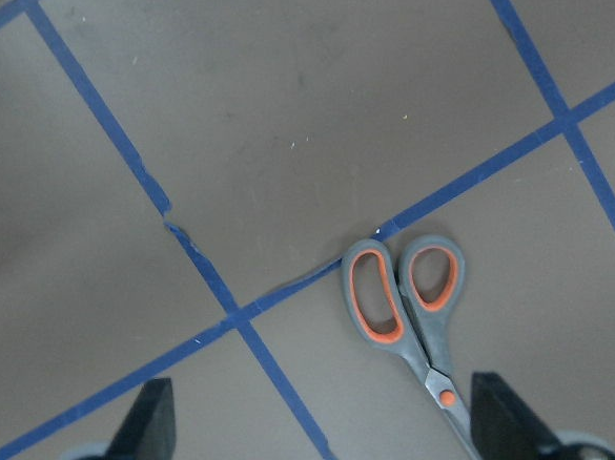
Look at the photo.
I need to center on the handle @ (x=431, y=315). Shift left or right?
right
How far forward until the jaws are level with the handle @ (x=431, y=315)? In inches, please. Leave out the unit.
6
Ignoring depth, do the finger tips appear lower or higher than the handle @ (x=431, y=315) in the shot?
lower
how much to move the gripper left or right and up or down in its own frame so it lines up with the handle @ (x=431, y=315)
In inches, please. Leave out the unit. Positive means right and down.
(3, 1)
